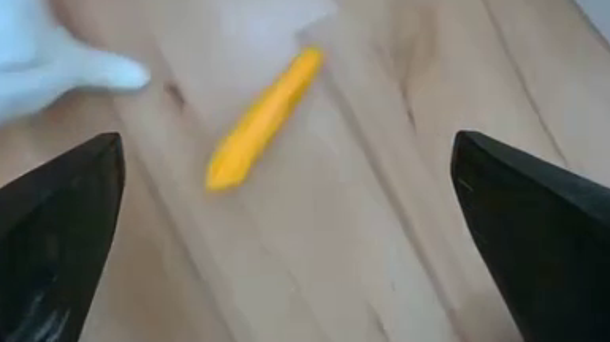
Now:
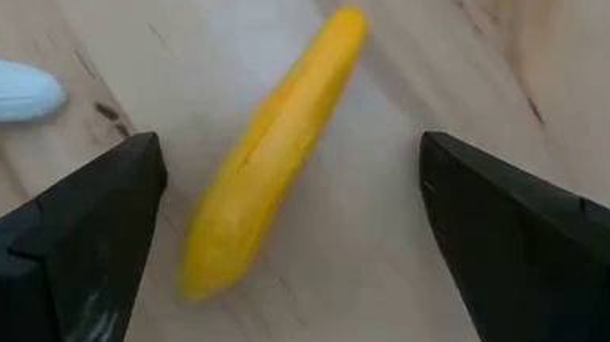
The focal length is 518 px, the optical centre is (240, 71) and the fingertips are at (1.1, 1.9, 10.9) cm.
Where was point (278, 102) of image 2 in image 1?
[268, 95]
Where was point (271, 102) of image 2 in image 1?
[265, 94]
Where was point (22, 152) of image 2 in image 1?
[125, 110]
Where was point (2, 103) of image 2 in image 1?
[117, 81]
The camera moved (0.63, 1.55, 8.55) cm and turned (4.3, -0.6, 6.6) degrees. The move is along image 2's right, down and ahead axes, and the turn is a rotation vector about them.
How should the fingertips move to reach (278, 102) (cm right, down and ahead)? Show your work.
Same point in image 1: (268, 95)
Lens distortion: small
With the camera's turn undone = (268, 95) rotated by (-4.3, 0.6, -6.6) degrees = (278, 130)
Parallax in y = 130 - 102 = 28 px
Pixels from centre = 130 - 71 = 59 px
Depth = (focal length × move down - pixels from centre × move ahead) / parallax = (518 × 1.55 - 59 × 8.55) / 28 = (802.9 - 504.45) / 28 = 298.45 / 28 = 10.7 cm
Right of the camera = (x - centre x) × depth / focal length = (278 - 240) × 10.7 / 518 = 0.8 cm
Down from the camera = (y - centre y) × depth / focal length = (102 - 71) × 10.7 / 518 = 0.6 cm
Offset = (right, down, depth) - fingertips = (0.8, 0.6, 10.7) - (1.1, 1.9, 10.9) = (-0.3, -1.3, -0.2) cm
Would the fingertips close on that exact spot? maybe
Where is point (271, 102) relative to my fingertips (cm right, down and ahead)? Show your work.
Same point in image 1: (265, 94)
Lens distortion: small
With the camera's turn undone = (265, 94) rotated by (-4.3, 0.6, -6.6) degrees = (275, 130)
Parallax in y = 130 - 102 = 28 px
Pixels from centre = 130 - 71 = 59 px
Depth = (focal length × move down - pixels from centre × move ahead) / parallax = (518 × 1.55 - 59 × 8.55) / 28 = (802.9 - 504.45) / 28 = 298.45 / 28 = 10.7 cm
Right of the camera = (x - centre x) × depth / focal length = (271 - 240) × 10.7 / 518 = 0.6 cm
Down from the camera = (y - centre y) × depth / focal length = (102 - 71) × 10.7 / 518 = 0.6 cm
Offset = (right, down, depth) - fingertips = (0.6, 0.6, 10.7) - (1.1, 1.9, 10.9) = (-0.5, -1.3, -0.2) cm
Would the fingertips close on that exact spot? maybe
